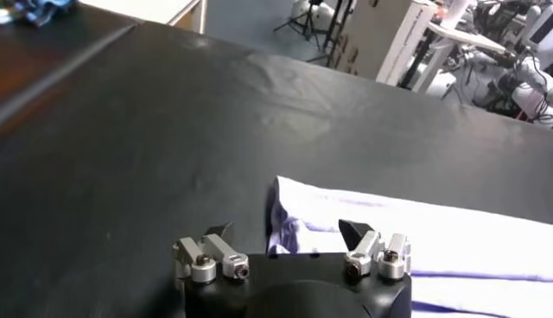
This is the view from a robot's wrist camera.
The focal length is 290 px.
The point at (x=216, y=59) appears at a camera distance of 19.4 inches.
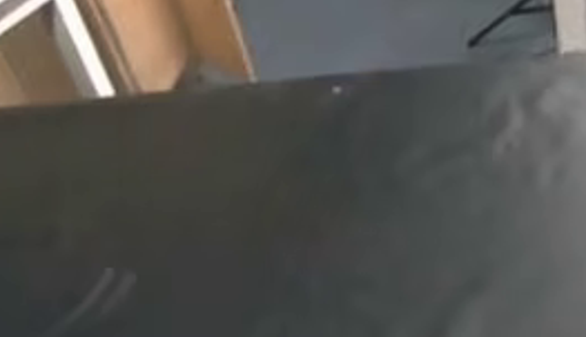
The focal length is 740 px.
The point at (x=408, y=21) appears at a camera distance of 108.2 inches.
